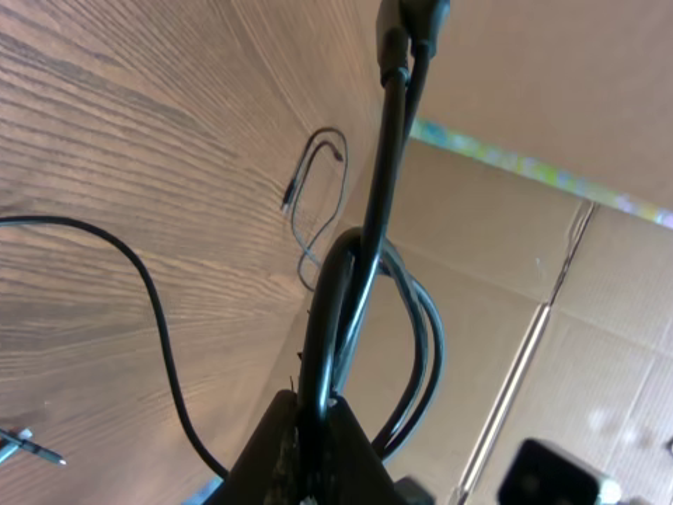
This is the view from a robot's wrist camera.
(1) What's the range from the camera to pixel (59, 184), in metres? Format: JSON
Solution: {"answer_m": 0.285}
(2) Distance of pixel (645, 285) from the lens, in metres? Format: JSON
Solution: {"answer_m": 0.825}
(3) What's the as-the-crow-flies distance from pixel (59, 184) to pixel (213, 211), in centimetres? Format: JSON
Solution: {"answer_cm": 19.7}
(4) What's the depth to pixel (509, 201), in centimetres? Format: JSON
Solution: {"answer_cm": 89.5}
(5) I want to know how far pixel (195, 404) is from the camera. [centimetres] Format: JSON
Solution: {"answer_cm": 64.2}
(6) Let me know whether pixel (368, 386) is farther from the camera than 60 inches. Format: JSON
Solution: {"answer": false}
